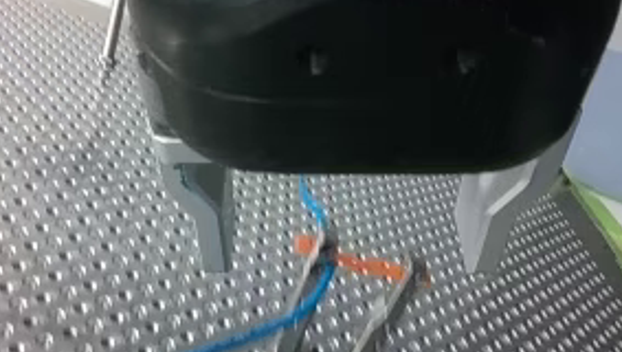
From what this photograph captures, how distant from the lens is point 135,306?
0.38 meters

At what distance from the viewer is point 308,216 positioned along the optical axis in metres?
0.54

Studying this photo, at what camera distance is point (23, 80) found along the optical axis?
56.6cm

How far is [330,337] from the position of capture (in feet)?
1.38

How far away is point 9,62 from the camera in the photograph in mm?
584

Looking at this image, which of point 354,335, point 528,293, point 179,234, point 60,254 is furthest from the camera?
point 528,293

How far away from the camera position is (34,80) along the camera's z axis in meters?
0.57

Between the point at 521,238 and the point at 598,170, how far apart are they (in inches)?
13.91

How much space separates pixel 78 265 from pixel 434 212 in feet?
1.16

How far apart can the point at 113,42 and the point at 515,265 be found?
0.43 metres

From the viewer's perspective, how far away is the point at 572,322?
552mm

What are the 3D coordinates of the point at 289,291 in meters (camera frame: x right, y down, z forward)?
(-0.015, 0.078, 0.446)

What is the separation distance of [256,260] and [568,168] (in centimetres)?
61.1

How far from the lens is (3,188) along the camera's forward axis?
0.43 metres

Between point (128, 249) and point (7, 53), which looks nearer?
point (128, 249)

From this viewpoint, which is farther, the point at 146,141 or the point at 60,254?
the point at 146,141

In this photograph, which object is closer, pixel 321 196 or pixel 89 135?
pixel 89 135

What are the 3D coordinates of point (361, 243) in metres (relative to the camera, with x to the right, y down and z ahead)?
(0.041, 0.054, 0.538)

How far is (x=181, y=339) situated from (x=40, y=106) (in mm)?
263

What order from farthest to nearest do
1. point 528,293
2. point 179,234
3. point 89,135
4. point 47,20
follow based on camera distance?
1. point 47,20
2. point 528,293
3. point 89,135
4. point 179,234

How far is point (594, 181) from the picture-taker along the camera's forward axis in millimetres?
921

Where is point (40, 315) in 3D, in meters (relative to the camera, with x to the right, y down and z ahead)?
(-0.144, 0.074, 0.349)

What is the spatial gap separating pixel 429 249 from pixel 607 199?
0.42m
